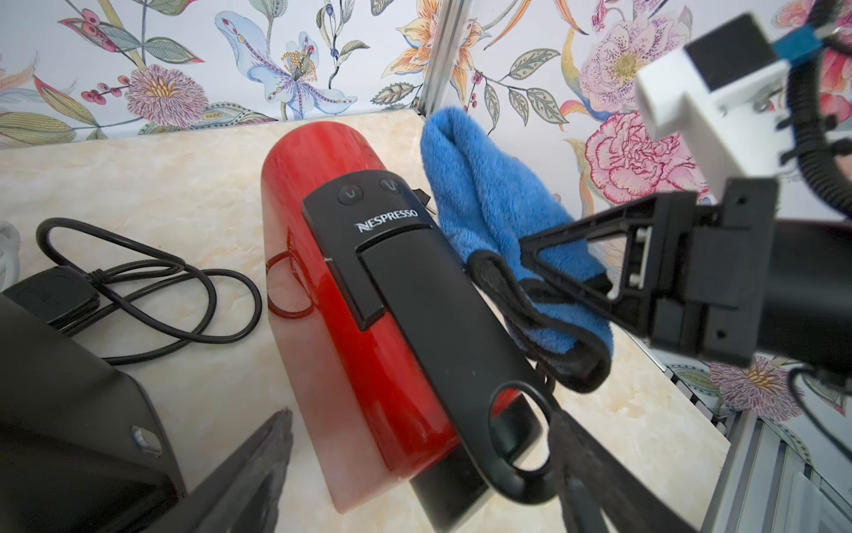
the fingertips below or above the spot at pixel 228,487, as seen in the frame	Above
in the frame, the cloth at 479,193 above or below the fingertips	Above
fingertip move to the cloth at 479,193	Right 3.6 cm, up 3.9 cm and forward 12.0 cm
